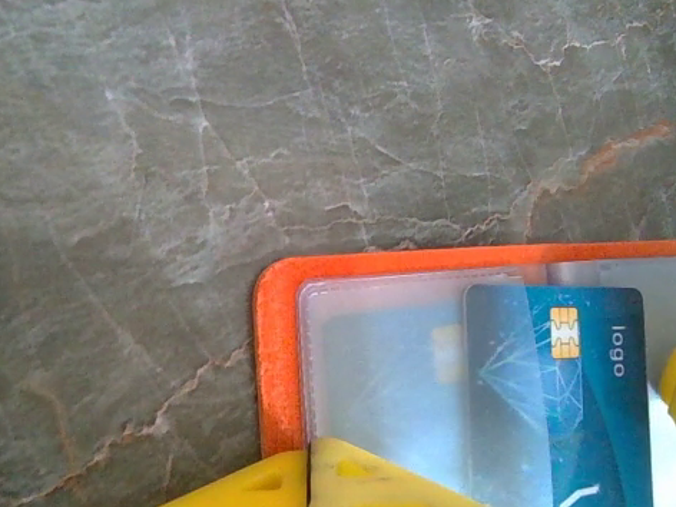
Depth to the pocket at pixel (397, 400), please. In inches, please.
Seen from the camera, the pocket at pixel (397, 400) lies at a depth of 4.1 inches.

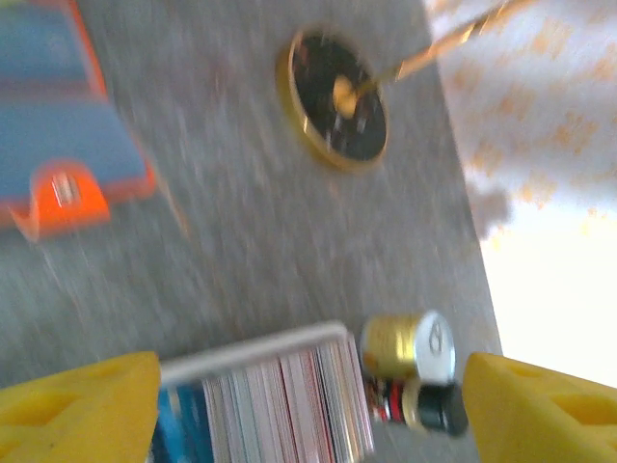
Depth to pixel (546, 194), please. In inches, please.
Seen from the camera, pixel (546, 194) lies at a depth of 22.3 inches.

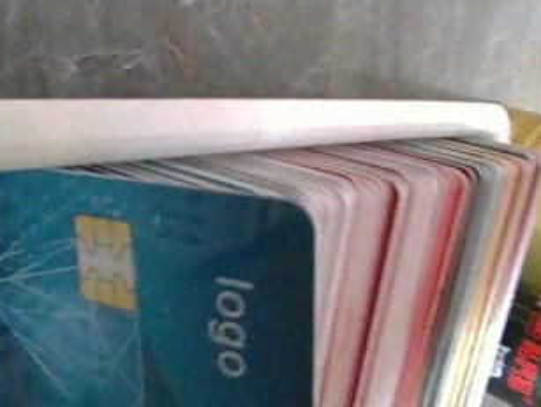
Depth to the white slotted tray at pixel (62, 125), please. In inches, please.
Seen from the camera, the white slotted tray at pixel (62, 125) lies at a depth of 3.1 inches.

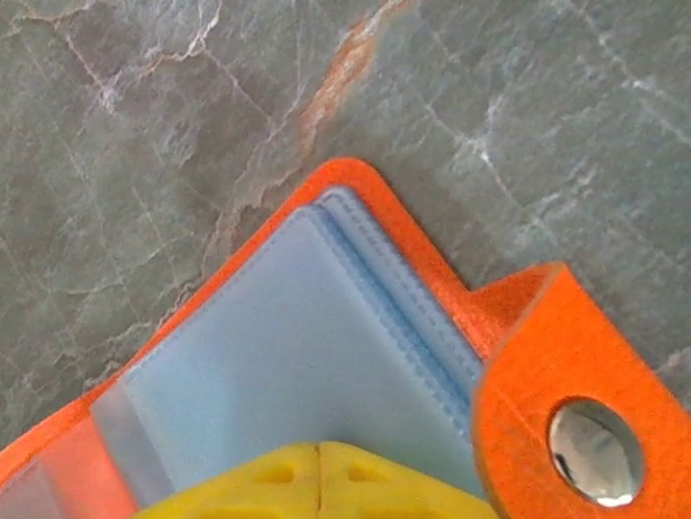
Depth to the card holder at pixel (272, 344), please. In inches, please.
Seen from the camera, the card holder at pixel (272, 344) lies at a depth of 4.0 inches.

